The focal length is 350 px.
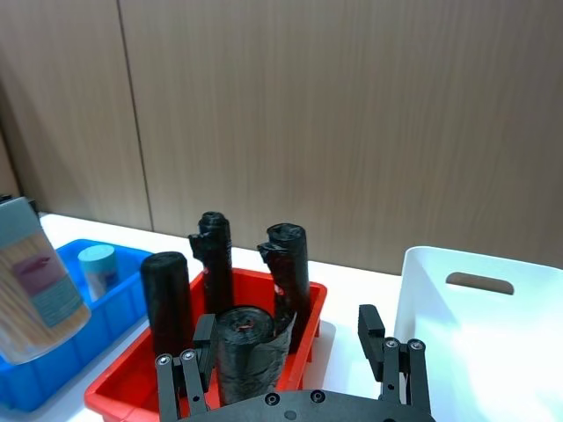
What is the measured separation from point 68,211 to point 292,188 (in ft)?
1.891

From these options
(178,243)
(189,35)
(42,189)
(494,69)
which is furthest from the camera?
(42,189)

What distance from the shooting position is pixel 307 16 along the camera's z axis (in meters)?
0.511

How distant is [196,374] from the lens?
5.02 inches

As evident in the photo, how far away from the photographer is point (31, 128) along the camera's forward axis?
2.517 feet

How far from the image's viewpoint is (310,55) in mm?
530

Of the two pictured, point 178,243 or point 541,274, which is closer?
point 541,274

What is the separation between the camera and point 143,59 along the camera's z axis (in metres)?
0.623

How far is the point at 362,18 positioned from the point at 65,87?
1.941 ft

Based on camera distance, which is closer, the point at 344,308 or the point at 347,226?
the point at 344,308

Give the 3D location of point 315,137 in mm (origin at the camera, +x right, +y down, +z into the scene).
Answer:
(59, -122, 574)

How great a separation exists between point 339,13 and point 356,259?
1.315 ft

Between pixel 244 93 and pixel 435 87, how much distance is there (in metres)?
0.298

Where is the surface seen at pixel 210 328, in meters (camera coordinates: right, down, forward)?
(-0.029, 0.050, 0.147)

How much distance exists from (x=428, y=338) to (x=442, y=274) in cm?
8.8

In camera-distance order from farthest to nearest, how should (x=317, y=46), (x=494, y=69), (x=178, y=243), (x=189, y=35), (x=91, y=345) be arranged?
1. (x=178, y=243)
2. (x=189, y=35)
3. (x=317, y=46)
4. (x=494, y=69)
5. (x=91, y=345)

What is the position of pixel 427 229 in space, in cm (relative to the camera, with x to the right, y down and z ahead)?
(24.4, 2.9, 56.8)

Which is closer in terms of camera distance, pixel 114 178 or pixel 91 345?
pixel 91 345

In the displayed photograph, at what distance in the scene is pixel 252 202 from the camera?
0.659 metres

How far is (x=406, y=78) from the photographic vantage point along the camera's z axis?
498 millimetres

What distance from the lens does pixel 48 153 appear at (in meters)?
0.779

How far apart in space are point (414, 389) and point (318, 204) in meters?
0.501

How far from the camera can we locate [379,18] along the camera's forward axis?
0.482 metres
